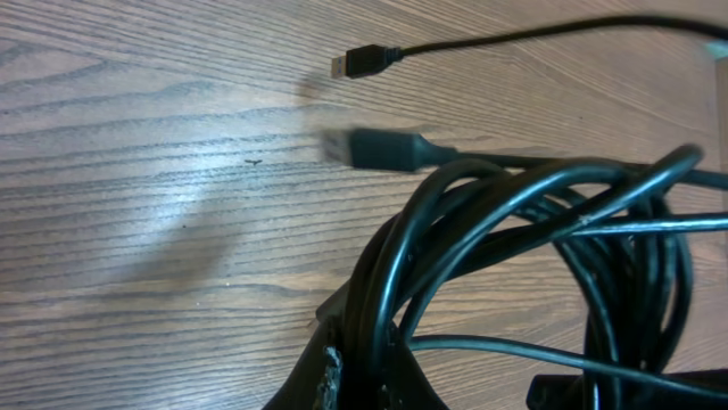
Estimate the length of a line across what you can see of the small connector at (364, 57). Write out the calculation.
Real size ≈ 2.1 cm
Endpoints: (362, 46), (369, 74)
Size in pixels = sqrt((369 - 362)^2 + (74 - 46)^2) = 29 px
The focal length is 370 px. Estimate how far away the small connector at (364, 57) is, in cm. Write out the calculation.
Depth = focal length * real size / size in pixels = 370 * 2.1 / 29 = 26.8 cm
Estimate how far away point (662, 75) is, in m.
0.60
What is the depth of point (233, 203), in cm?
22.9
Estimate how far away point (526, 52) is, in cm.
39.8
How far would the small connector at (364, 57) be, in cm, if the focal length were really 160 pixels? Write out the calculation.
Depth = focal length * real size / size in pixels = 160 * 2.1 / 29 = 11.6 cm
